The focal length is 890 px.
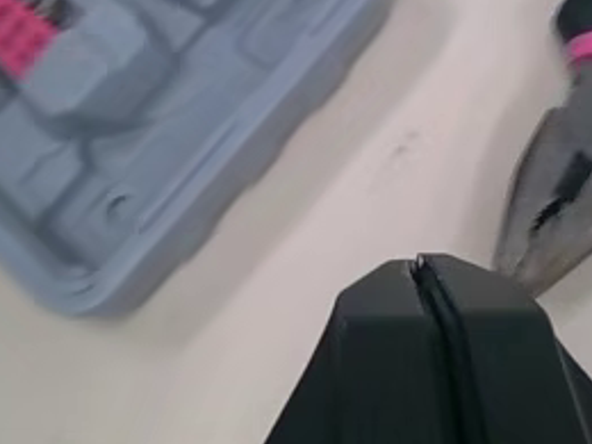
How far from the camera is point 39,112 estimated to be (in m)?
0.239

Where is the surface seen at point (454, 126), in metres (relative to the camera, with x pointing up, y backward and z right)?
(0.024, -0.225, 0.040)

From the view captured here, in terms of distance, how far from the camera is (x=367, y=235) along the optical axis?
0.223 meters

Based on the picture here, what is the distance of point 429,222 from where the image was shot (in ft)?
0.720

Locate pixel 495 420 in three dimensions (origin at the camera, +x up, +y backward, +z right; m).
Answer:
(-0.015, -0.065, 0.015)

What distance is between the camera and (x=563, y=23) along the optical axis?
208mm

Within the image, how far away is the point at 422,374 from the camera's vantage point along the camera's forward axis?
0.071m

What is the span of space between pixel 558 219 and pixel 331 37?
72 millimetres

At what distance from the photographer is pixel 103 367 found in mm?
229

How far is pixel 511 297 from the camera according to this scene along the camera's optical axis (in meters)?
0.080

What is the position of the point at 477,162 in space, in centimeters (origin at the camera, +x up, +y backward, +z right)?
(1.5, -22.1, 4.5)

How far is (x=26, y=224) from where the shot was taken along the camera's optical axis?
0.231m

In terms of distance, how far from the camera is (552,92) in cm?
22.1

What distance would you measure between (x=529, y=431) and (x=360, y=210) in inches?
6.35

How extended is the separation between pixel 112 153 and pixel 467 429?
0.181 metres

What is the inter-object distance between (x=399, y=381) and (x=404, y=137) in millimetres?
163
